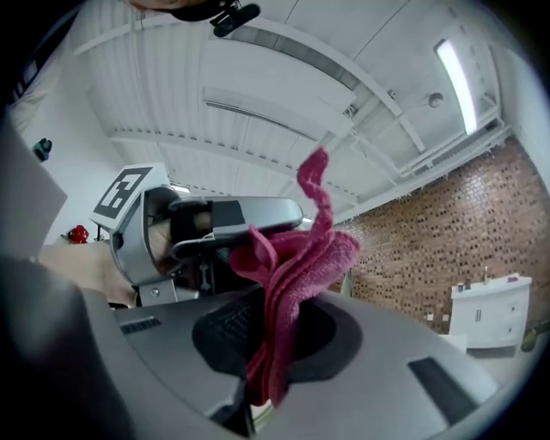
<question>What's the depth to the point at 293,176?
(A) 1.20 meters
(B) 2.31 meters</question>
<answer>(B) 2.31 meters</answer>
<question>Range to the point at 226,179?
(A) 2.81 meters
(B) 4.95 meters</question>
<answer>(A) 2.81 meters</answer>
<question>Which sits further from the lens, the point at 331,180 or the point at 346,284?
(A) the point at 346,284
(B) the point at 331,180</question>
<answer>(B) the point at 331,180</answer>
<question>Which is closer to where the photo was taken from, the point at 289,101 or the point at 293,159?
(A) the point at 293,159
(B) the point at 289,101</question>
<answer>(B) the point at 289,101</answer>
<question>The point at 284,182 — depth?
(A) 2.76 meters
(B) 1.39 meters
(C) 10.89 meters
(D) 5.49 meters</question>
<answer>(A) 2.76 meters</answer>
